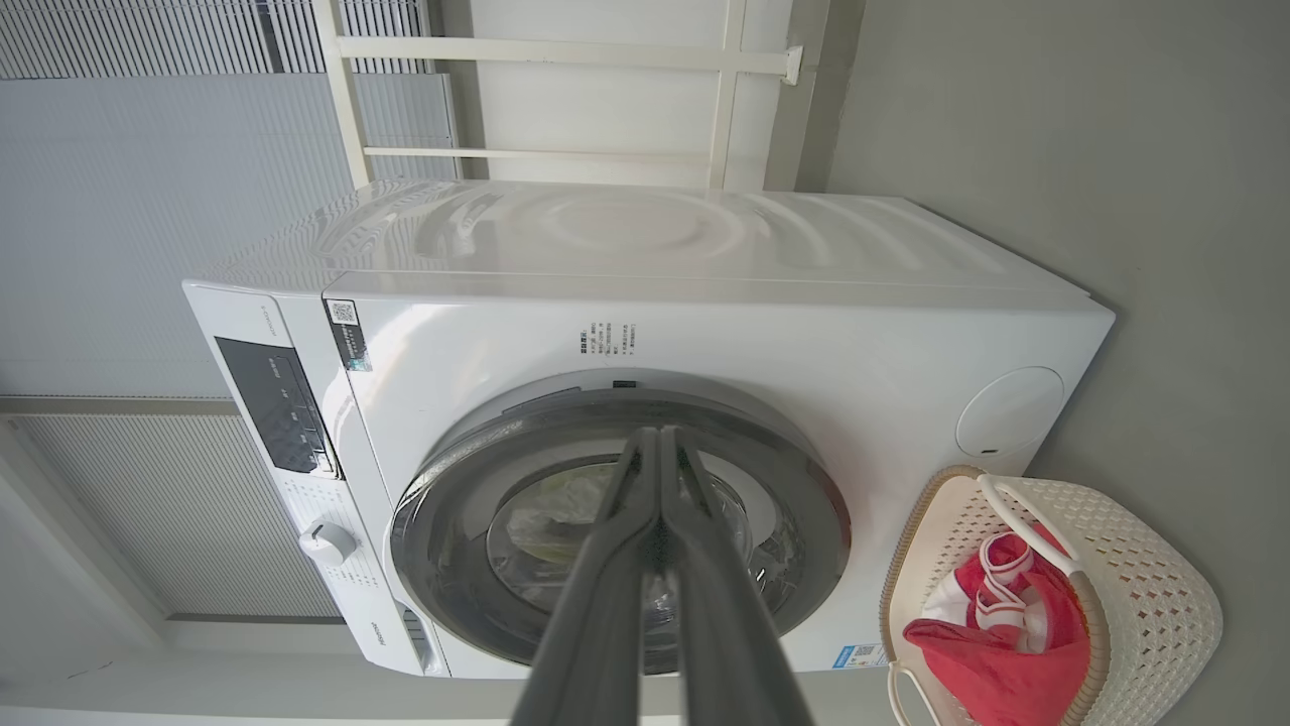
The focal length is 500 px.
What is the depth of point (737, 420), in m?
0.397
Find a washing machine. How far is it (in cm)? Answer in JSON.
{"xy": [477, 324], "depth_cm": 38.6}
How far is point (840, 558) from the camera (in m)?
0.490
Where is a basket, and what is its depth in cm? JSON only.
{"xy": [1153, 616], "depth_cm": 31.4}
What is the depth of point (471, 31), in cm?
94.7
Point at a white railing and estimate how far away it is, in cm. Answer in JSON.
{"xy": [723, 58], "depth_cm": 93.4}
